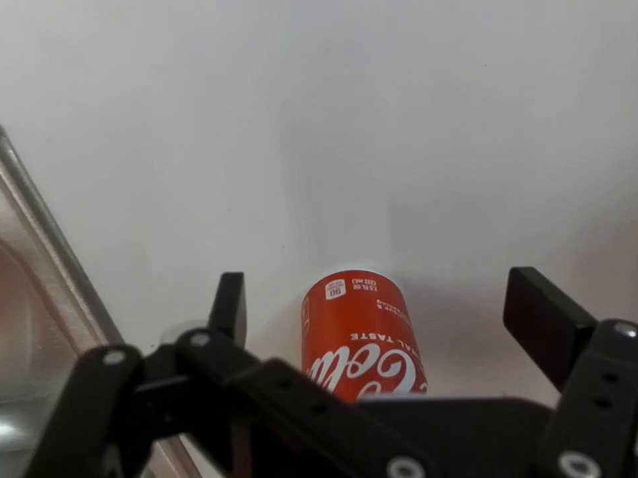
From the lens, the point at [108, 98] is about 0.205 m away.
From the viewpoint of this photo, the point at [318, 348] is 0.229 m away.
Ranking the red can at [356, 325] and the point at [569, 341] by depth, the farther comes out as the red can at [356, 325].
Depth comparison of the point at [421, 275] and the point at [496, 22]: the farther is the point at [421, 275].
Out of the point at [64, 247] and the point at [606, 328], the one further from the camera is the point at [64, 247].
